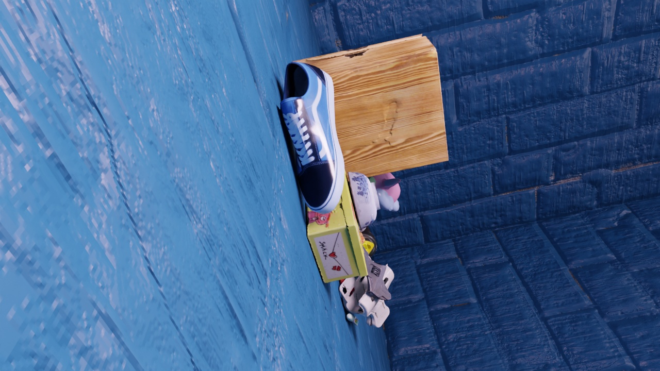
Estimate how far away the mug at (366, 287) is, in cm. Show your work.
Edge pixels: (366, 256), (366, 317)
Actual span ≈ 14.6 cm
Span in pixels = 317 - 256 = 61 px
Focal length ≈ 470 px
Depth = focal length * actual span / span in pixels = 470 * 14.6 / 61 = 112.5 cm
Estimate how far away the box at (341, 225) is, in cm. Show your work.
Edge pixels: (343, 184), (367, 274)
Actual span ≈ 16.2 cm
Span in pixels = sqrt((367 - 343)^2 + (274 - 184)^2) = 93 px
Depth = focal length * actual span / span in pixels = 470 * 16.2 / 93 = 81.9 cm
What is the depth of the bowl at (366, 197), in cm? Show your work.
Edge pixels: (349, 172), (362, 230)
Actual span ≈ 11.3 cm
Span in pixels = sqrt((362 - 349)^2 + (230 - 172)^2) = 59 px
Depth = focal length * actual span / span in pixels = 470 * 11.3 / 59 = 90.0 cm
